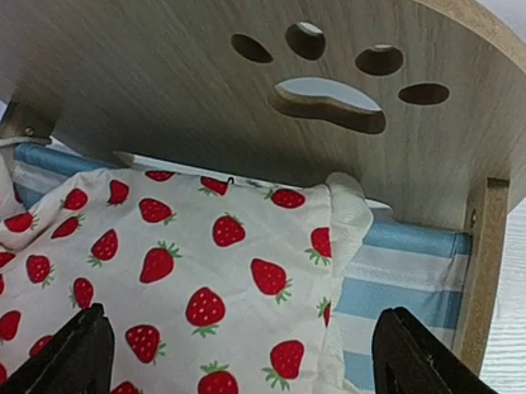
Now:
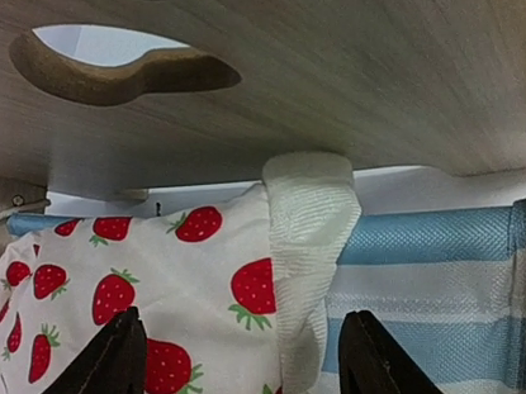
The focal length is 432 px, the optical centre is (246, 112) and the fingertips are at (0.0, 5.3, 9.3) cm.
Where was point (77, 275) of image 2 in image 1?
[188, 212]
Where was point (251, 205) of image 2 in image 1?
[322, 196]
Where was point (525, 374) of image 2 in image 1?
[448, 320]
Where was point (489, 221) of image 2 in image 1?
[444, 237]
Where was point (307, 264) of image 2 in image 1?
[350, 236]
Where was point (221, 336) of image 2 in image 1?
[301, 265]
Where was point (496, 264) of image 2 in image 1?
[443, 259]
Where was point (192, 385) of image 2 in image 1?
[286, 291]
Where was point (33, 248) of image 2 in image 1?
[109, 183]
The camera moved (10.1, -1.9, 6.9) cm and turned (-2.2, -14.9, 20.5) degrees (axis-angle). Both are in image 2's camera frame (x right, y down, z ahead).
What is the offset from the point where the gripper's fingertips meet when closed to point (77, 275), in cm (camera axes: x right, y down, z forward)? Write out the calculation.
Match in image 1: (188, 212)
Lens distortion: significant, but it mostly cancels in the depth
With the camera's turn undone = (188, 212) rotated by (2.2, 14.9, -20.5) degrees = (335, 190)
Parallax in x = 335 - 77 = 258 px
Pixels from centre = 335 - 246 = 89 px
Depth = (focal length · move right - pixels from centre · move ahead) / parallax = (432 · 10.1 - 89 · 6.9) / 258 = (4363.2 - 614.1) / 258 = 3749.1 / 258 = 14.5 cm
Right of the camera ≈ -6.3 cm
Down from the camera ≈ 6.1 cm
Offset = (right, down, depth) - fingertips = (-6.3, 6.1, 14.5) - (0.0, 5.3, 9.3) = (-6.3, 0.8, 5.2) cm
Between the fingers? no
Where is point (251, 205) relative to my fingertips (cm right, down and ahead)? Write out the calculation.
Match in image 1: (322, 196)
Lens distortion: small
With the camera's turn undone = (322, 196) rotated by (2.2, 14.9, -20.5) degrees = (468, 130)
Parallax in x = 468 - 251 = 217 px
Pixels from centre = 468 - 246 = 222 px
Depth = (focal length · move right - pixels from centre · move ahead) / parallax = (432 · 10.1 - 222 · 6.9) / 217 = (4363.2 - 1531.8) / 217 = 2831.4 / 217 = 13.0 cm
Right of the camera = (x - centre x) · depth / focal length = (251 - 246) · 13.0 / 432 = 0.2 cm
Down from the camera = (y - centre y) · depth / focal length = (205 - 112) · 13.0 / 432 = 2.8 cm
Offset = (right, down, depth) - fingertips = (0.2, 2.8, 13.0) - (0.0, 5.3, 9.3) = (0.2, -2.5, 3.7) cm
Between the fingers? no
